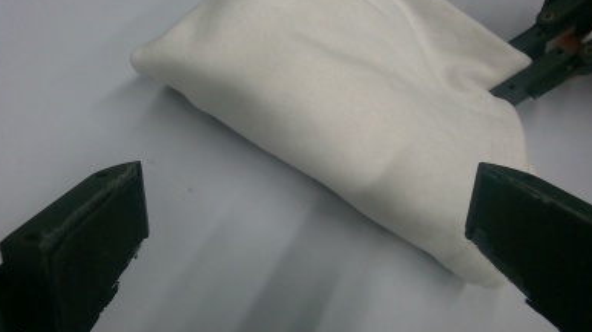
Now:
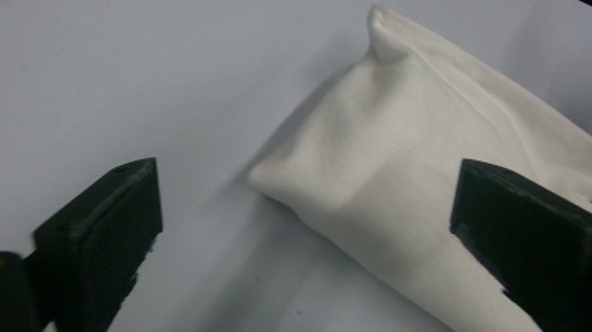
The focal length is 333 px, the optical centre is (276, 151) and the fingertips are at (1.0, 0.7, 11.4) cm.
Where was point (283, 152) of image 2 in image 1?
[162, 31]
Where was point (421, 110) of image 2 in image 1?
out of view
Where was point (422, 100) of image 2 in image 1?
out of view
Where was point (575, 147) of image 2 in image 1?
[465, 35]
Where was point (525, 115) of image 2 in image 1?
[418, 7]
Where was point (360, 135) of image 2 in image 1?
[236, 7]
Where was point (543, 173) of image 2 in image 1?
[438, 63]
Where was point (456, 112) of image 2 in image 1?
out of view
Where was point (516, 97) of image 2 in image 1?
out of view
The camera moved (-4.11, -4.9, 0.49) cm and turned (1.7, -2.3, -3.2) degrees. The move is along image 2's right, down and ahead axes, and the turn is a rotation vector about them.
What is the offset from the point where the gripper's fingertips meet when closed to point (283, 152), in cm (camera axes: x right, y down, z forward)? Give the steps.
Match in image 1: (162, 31)
Lens distortion: small
Corrected for the turn = (162, 31) rotated by (-1.7, 2.3, 3.2) degrees = (184, 38)
Disparity in y = 38 - 152 = -114 px
Pixels from centre = 38 - 151 = -113 px
Depth = (focal length * move down - pixels from centre * move ahead) / disparity = (333 * (-4.9) - (-113) * 0.49) / (-114) = (-1631.7 - (-55.37)) / (-114) = -1576.33 / (-114) = 13.8 cm
Right of the camera = (x - centre x) * depth / focal length = (283 - 276) * 13.8 / 333 = 0.3 cm
Down from the camera = (y - centre y) * depth / focal length = (152 - 151) * 13.8 / 333 = 0.0 cm
From the fingertips = (right, down, depth) - fingertips = (0.3, 0.0, 13.8) - (1.0, 0.7, 11.4) = (-0.7, -0.7, 2.4) cm
If I closed now, would that point be between the fingertips? no
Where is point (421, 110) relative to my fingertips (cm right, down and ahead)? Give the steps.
Match in image 1: out of view, so can't triangulate
Estimated depth ~ 14.6 cm
Right of the camera = (x - centre x) * depth / focal length = (421 - 276) * 14.6 / 333 = 6.4 cm
Down from the camera = (y - centre y) * depth / focal length = (110 - 151) * 14.6 / 333 = -1.8 cm
From the fingertips = (right, down, depth) - fingertips = (6.4, -1.8, 14.6) - (1.0, 0.7, 11.4) = (5.4, -2.5, 3.2) cm
If I closed now, would that point be between the fingertips? no
